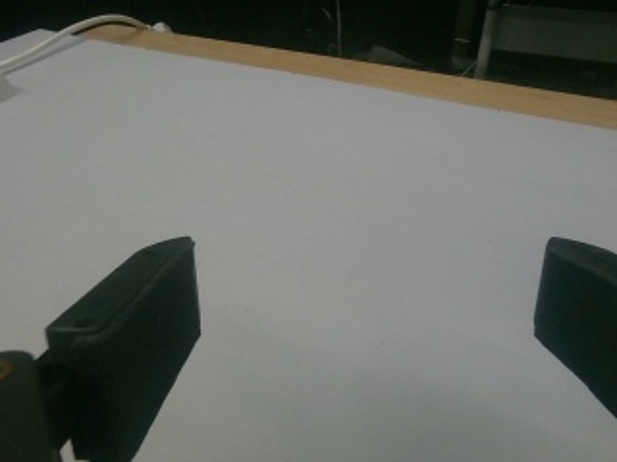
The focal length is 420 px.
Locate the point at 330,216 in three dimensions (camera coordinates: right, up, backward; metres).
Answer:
(0.014, 0.009, -0.266)

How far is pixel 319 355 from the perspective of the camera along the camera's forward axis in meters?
0.196

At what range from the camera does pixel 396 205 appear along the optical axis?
0.272 meters

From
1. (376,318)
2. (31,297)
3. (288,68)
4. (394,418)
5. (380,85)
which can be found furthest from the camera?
(288,68)

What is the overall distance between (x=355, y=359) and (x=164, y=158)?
0.717 feet

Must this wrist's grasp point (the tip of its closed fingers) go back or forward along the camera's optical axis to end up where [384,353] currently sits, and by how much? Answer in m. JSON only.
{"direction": "forward", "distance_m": 0.083}

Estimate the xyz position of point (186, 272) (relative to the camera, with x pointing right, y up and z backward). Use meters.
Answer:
(-0.025, -0.008, -0.086)

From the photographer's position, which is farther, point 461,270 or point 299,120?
point 299,120

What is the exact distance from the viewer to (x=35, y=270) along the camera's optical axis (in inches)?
9.62

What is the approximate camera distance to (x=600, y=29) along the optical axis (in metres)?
1.409

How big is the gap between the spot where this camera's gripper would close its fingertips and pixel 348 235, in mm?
141

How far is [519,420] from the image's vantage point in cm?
16.9

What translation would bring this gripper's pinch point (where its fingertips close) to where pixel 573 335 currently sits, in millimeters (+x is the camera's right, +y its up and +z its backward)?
(43, -15, 27)

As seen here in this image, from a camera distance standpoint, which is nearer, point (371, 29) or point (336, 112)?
point (336, 112)

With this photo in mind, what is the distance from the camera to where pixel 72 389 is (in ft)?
0.200

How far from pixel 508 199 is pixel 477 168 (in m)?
0.037

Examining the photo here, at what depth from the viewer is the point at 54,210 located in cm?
28.4

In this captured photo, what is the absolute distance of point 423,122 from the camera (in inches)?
13.61

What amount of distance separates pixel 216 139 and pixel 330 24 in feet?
5.547

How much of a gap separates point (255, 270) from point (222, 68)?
29.9 cm

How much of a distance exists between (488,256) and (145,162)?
0.251 m

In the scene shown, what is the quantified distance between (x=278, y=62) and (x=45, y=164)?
10.28 inches

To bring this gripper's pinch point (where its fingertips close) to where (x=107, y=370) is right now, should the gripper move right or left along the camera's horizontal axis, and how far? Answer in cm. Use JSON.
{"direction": "left", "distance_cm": 4.1}

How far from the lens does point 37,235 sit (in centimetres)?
26.7

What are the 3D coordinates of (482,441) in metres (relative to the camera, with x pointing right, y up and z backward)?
(0.069, -0.084, -0.164)

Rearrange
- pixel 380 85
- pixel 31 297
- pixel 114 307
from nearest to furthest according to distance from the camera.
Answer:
pixel 114 307 < pixel 31 297 < pixel 380 85

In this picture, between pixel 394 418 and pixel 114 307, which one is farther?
pixel 394 418
